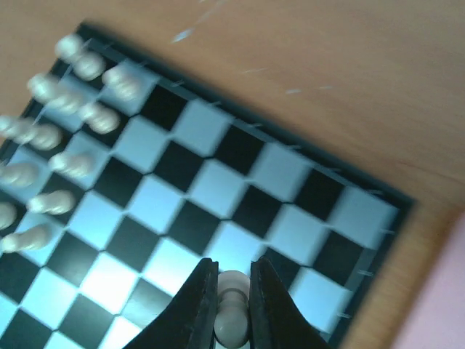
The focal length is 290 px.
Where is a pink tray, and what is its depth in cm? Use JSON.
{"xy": [434, 323], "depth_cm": 19.8}
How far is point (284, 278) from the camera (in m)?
0.193
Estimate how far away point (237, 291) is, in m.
0.092
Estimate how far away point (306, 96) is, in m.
0.219
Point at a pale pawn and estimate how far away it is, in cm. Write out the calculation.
Position in the image: (60, 201)
Edges: (48, 193), (53, 215)
Apparent size = sqrt((53 - 48)^2 + (215 - 193)^2) = 23 px
Actual size ≈ 1.6 cm
Distance from the camera = focal length * actual size / apparent size = 290 * 1.6 / 23 = 20.2 cm
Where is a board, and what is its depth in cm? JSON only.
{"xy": [196, 178], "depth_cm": 20.2}
